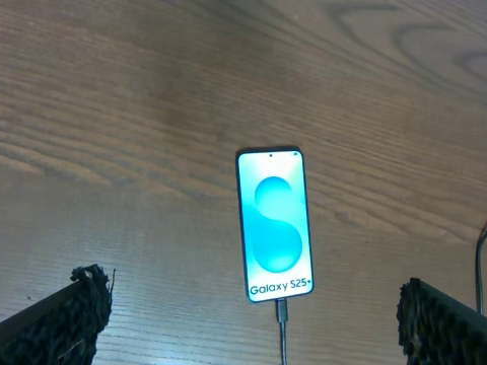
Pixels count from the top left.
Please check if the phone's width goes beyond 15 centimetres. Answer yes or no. no
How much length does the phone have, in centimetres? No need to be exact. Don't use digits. sixteen centimetres
